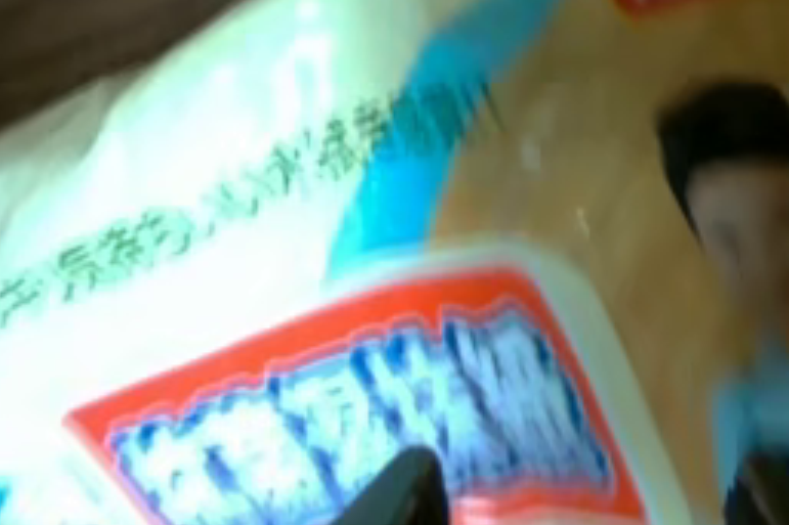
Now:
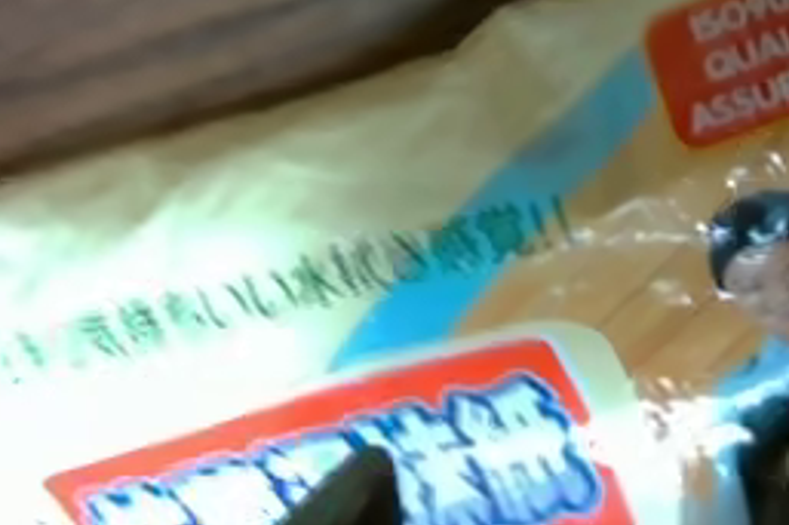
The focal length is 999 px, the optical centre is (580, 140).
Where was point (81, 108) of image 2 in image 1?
hidden
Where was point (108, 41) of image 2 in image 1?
hidden
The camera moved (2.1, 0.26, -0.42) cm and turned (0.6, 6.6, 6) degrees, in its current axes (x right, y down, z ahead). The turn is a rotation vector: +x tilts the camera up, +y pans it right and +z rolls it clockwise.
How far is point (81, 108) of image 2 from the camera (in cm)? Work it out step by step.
Match in image 1: hidden, so can't triangulate
Depth by eye ≈ 16.0 cm
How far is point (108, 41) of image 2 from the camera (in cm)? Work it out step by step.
Match in image 1: hidden, so can't triangulate
Depth by eye ≈ 15.4 cm
